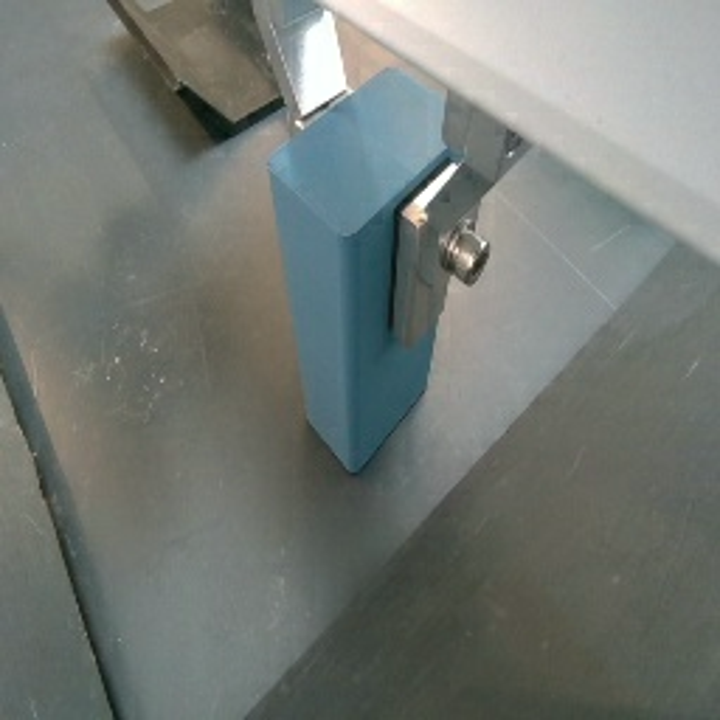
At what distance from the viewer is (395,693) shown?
12.0 cm

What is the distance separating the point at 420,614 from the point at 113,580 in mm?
115

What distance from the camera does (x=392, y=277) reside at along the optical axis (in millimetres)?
129

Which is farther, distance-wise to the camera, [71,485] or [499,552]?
[71,485]

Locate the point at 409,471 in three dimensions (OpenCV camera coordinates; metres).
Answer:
(0.024, 0.035, 0.185)

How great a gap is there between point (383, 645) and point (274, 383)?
0.099 meters

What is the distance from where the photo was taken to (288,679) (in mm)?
149

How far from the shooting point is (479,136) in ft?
0.325

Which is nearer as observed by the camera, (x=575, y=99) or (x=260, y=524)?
(x=575, y=99)

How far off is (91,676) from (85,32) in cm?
32.2

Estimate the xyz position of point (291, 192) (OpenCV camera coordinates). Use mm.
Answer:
(-15, -32, 111)

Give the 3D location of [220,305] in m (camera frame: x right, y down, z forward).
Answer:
(-0.065, -0.020, 0.218)

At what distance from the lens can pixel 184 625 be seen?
15.9cm

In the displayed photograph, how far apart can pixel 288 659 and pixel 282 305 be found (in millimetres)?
120

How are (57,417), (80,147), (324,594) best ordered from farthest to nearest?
1. (80,147)
2. (57,417)
3. (324,594)

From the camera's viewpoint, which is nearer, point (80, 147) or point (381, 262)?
point (381, 262)

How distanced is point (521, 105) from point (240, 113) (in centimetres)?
23.6

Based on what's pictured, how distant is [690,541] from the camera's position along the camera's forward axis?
109mm

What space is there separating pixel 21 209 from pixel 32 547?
15.9 cm

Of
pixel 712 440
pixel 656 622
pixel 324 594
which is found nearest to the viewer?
pixel 656 622

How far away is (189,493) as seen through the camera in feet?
0.588

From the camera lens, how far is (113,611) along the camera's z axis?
0.527 feet

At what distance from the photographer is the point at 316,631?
0.524 ft
